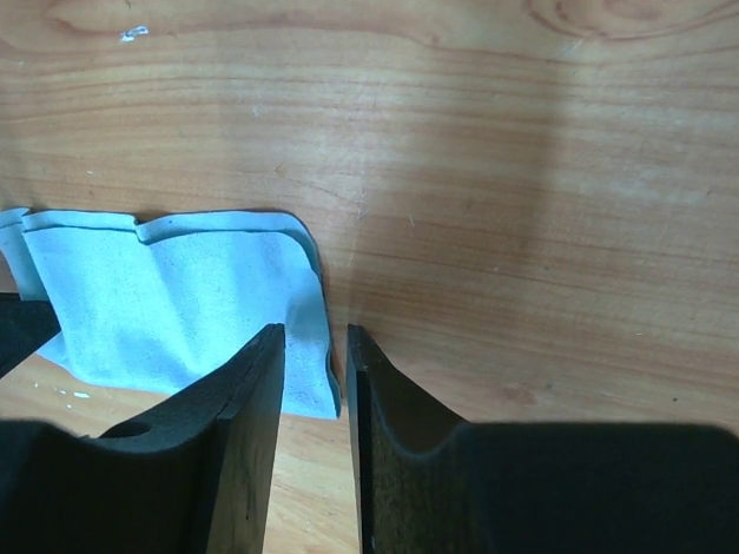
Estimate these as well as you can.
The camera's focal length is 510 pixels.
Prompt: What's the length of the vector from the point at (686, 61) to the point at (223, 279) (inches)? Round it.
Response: Around 5 in.

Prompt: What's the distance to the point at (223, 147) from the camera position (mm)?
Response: Around 137 mm.

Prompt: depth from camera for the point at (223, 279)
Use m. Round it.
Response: Around 0.15 m.

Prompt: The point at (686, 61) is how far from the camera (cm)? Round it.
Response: Around 10 cm.

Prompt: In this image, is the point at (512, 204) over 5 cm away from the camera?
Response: Yes.

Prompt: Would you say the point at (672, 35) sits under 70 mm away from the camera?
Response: No.

